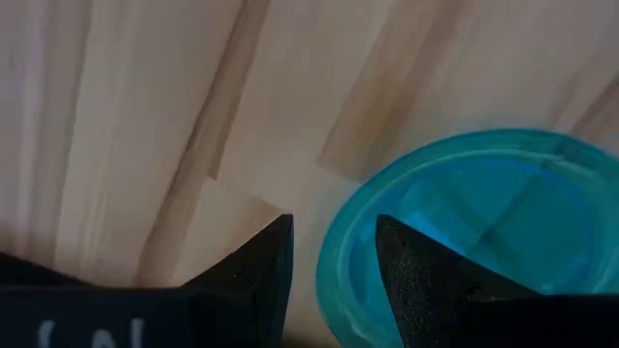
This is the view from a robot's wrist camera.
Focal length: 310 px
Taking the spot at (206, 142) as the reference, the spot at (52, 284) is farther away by 4 cm.
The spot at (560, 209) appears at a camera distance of 15 cm.
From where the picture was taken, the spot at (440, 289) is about 6 cm away.
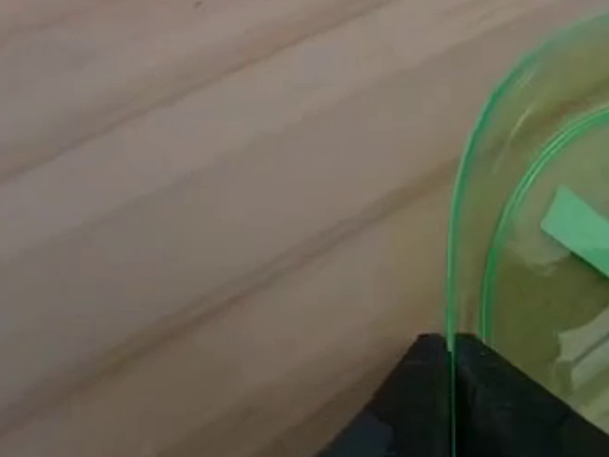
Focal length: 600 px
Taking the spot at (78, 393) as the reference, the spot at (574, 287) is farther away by 2 cm.
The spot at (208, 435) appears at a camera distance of 10 cm.
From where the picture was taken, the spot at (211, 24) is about 11 cm away.
